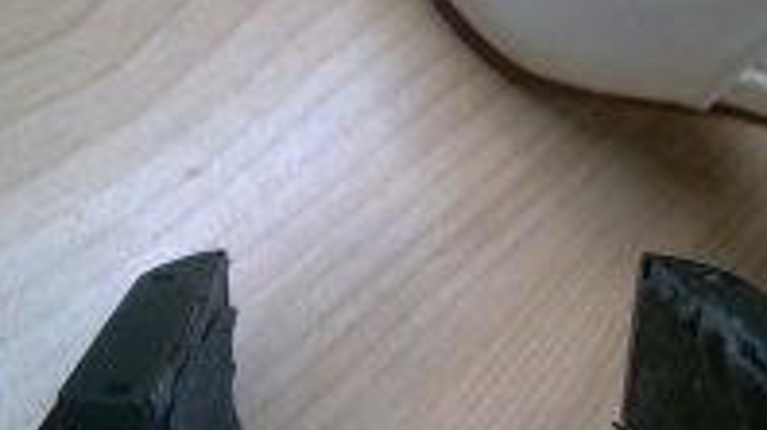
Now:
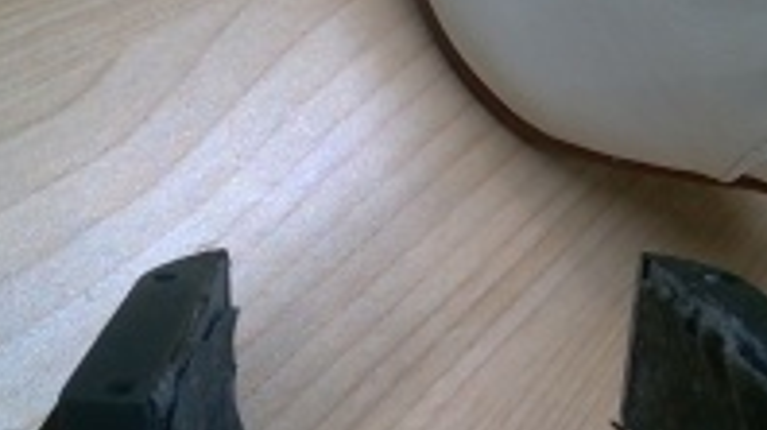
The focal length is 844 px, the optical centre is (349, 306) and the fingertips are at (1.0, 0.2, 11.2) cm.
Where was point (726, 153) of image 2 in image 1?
[700, 77]
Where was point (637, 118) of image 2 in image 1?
[613, 48]
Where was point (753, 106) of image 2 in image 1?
[724, 26]
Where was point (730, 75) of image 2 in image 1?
out of view
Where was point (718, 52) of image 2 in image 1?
out of view
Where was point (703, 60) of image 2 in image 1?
out of view
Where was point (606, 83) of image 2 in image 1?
[582, 13]
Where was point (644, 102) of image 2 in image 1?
[621, 31]
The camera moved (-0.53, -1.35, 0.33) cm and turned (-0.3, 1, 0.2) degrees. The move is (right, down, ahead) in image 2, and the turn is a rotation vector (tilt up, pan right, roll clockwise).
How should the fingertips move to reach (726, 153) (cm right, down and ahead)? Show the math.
Same point in image 1: (700, 77)
Lens distortion: small
With the camera's turn undone = (700, 77) rotated by (0.3, -1, -0.2) degrees = (683, 73)
Shift in y = 73 - 153 = -80 px
Pixels from centre = 73 - 306 = -233 px
Depth = (focal length * move down - pixels from centre * move ahead) / shift = (844 * (-1.35) - (-233) * 0.33) / (-80) = (-1139.4 - (-76.89)) / (-80) = -1062.51 / (-80) = 13.3 cm
Right of the camera = (x - centre x) * depth / focal length = (726 - 349) * 13.3 / 844 = 5.9 cm
Down from the camera = (y - centre y) * depth / focal length = (153 - 306) * 13.3 / 844 = -2.4 cm
From the fingertips = (right, down, depth) - fingertips = (5.9, -2.4, 13.3) - (1.0, 0.2, 11.2) = (4.9, -2.6, 2.1) cm
Would the fingertips close on that exact spot? no
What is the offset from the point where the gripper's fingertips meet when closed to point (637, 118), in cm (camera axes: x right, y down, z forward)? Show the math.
Same point in image 1: (613, 48)
Lens distortion: small
With the camera's turn undone = (613, 48) rotated by (0.3, -1, -0.2) degrees = (596, 44)
Shift in y = 44 - 118 = -74 px
Pixels from centre = 44 - 306 = -262 px
Depth = (focal length * move down - pixels from centre * move ahead) / shift = (844 * (-1.35) - (-262) * 0.33) / (-74) = (-1139.4 - (-86.46)) / (-74) = -1052.94 / (-74) = 14.2 cm
Right of the camera = (x - centre x) * depth / focal length = (637 - 349) * 14.2 / 844 = 4.8 cm
Down from the camera = (y - centre y) * depth / focal length = (118 - 306) * 14.2 / 844 = -3.2 cm
From the fingertips = (right, down, depth) - fingertips = (4.8, -3.2, 14.2) - (1.0, 0.2, 11.2) = (3.8, -3.4, 3.0) cm
Would the fingertips close on that exact spot? no
